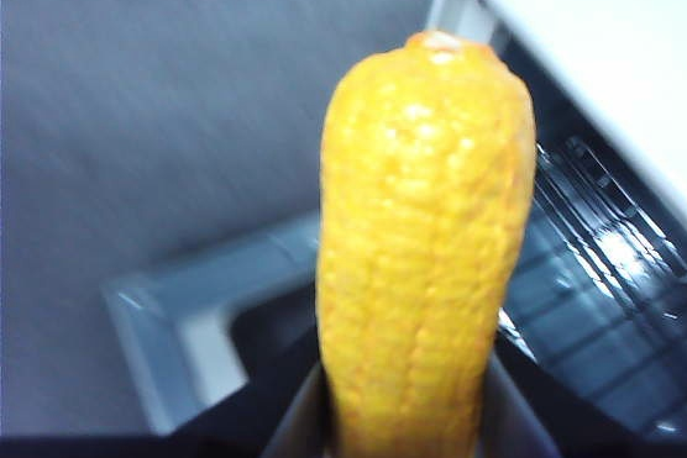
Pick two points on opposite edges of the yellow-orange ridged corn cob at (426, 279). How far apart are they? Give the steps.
Real span ~ 3.3 cm
Opposite edges: (316, 275), (507, 282)
Span in pixels = sqrt((507 - 316)**2 + (282 - 275)**2) = 191 px
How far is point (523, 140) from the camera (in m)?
0.087
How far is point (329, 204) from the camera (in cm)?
9.0
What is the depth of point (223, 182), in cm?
36.7
